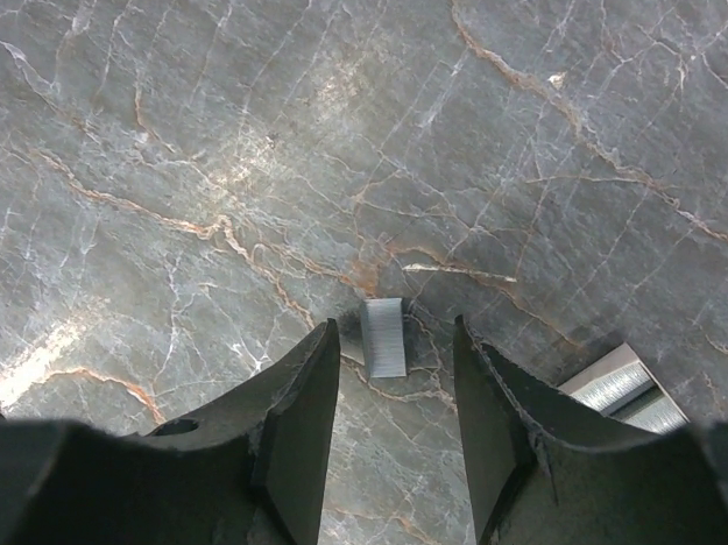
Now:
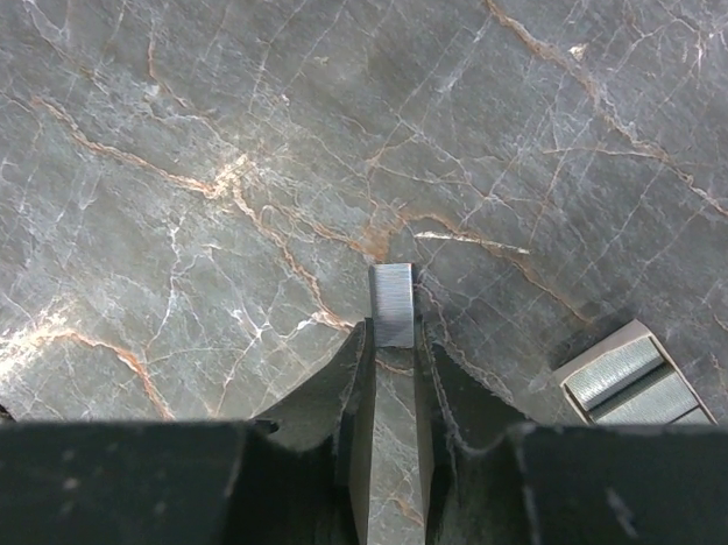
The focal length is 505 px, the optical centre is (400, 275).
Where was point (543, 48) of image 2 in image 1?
[521, 78]
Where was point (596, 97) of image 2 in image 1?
[578, 124]
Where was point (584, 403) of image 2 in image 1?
hidden
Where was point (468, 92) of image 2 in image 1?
[449, 126]
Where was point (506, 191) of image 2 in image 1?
[490, 222]
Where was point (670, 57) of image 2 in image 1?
[651, 81]
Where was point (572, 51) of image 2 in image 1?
[551, 80]
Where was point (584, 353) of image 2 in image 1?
[574, 377]
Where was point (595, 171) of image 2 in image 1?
[580, 199]
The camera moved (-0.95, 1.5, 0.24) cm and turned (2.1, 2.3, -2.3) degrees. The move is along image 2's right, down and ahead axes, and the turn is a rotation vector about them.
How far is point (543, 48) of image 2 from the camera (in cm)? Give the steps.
In image 1: (521, 78)
Lens distortion: small
Corrected for the turn = (521, 78) rotated by (-2.1, -2.3, 2.3) degrees = (506, 105)
Shift in y = 105 − 48 = 57 px
Pixels from centre = 105 − 275 = -170 px
Depth = (focal length × move down − pixels from centre × move ahead) / shift = (505 × 1.5 − (-170) × 0.24) / 57 = (757.5 − (-40.8)) / 57 = 798.3 / 57 = 14.0 cm
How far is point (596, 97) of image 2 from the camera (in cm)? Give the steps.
In image 1: (578, 124)
Lens distortion: small
Corrected for the turn = (578, 124) rotated by (-2.1, -2.3, 2.3) degrees = (559, 152)
Shift in y = 152 − 97 = 55 px
Pixels from centre = 152 − 275 = -123 px
Depth = (focal length × move down − pixels from centre × move ahead) / shift = (505 × 1.5 − (-123) × 0.24) / 55 = (757.5 − (-29.52)) / 55 = 787.02 / 55 = 14.3 cm
